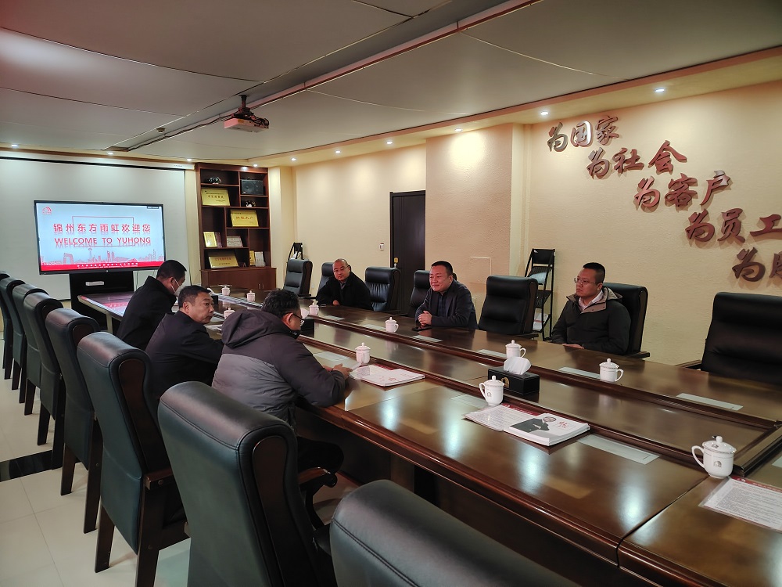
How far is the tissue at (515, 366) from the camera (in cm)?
271.2
